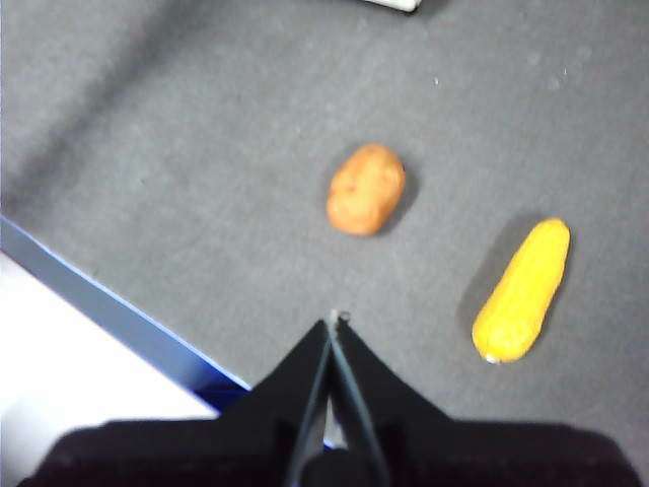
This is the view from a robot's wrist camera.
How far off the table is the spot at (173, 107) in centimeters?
0.0
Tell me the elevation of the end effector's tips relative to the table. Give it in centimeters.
27.6
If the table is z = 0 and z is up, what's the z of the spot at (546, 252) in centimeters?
3.9
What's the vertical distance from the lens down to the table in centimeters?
40.7
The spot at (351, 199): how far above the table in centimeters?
5.2
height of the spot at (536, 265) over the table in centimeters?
4.1
